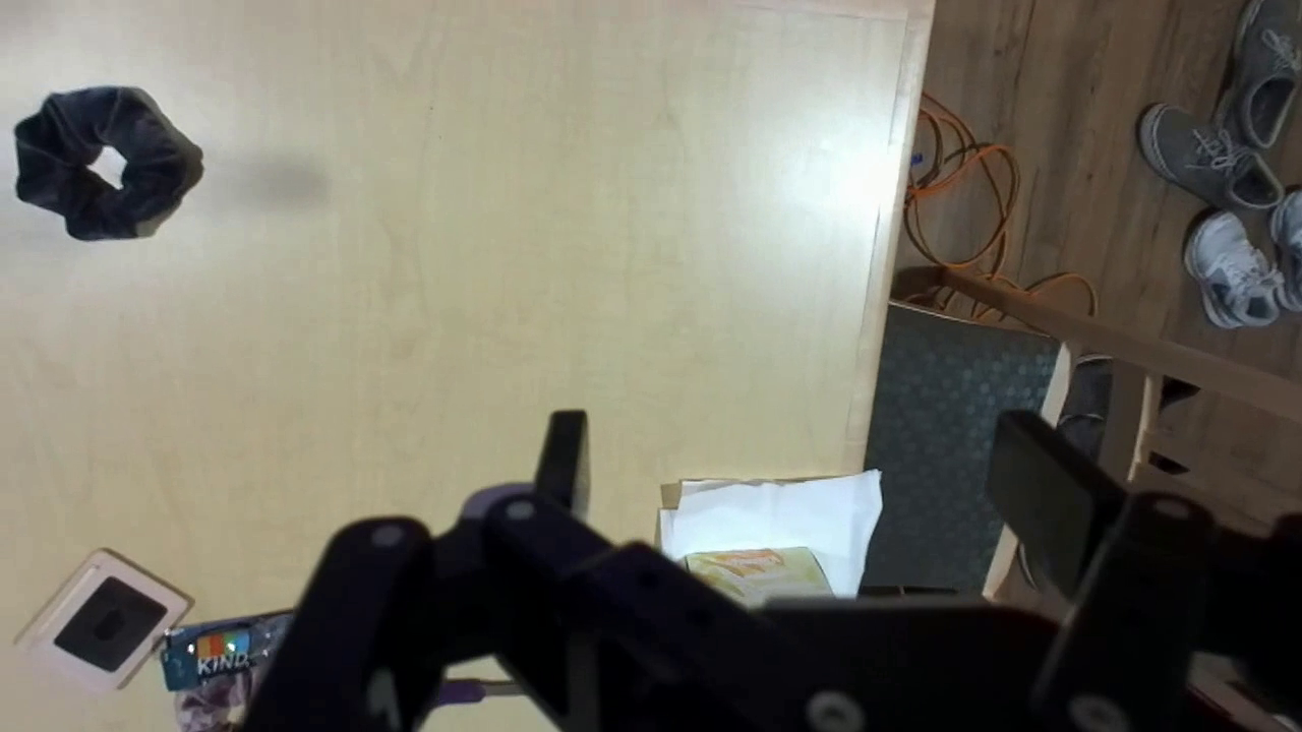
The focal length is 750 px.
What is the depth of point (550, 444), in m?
0.139
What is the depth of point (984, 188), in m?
1.420
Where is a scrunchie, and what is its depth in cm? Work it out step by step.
Position in the image: (158, 167)
Edges: (52, 212), (158, 106)
Size in pixels = √((158 - 52)² + (212 - 106)²) = 150 px
True size ≈ 10.1 cm
Distance = focal length × true size / size in pixels = 750 × 10.1 / 150 = 50.5 cm
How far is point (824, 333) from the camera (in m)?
0.617
